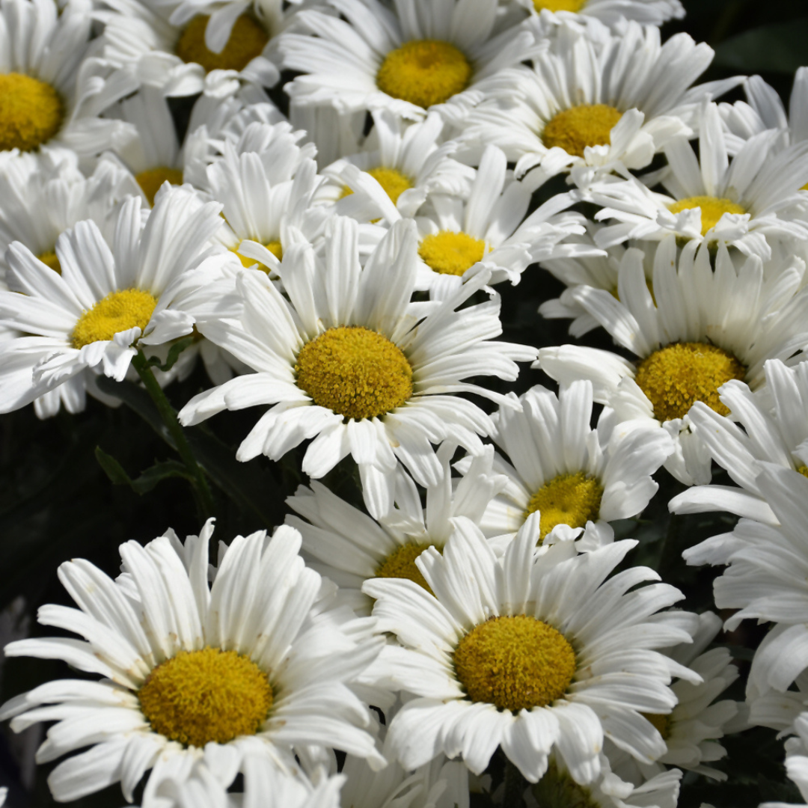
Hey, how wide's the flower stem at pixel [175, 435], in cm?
about 0.3 cm
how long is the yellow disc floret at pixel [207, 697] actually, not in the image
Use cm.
about 2.5 cm
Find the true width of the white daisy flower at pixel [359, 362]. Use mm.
about 70 mm
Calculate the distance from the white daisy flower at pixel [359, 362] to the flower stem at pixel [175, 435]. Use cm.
about 4.6 cm
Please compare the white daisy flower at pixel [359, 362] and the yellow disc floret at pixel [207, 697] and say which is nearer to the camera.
the yellow disc floret
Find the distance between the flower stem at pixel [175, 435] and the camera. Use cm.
about 33.2 cm
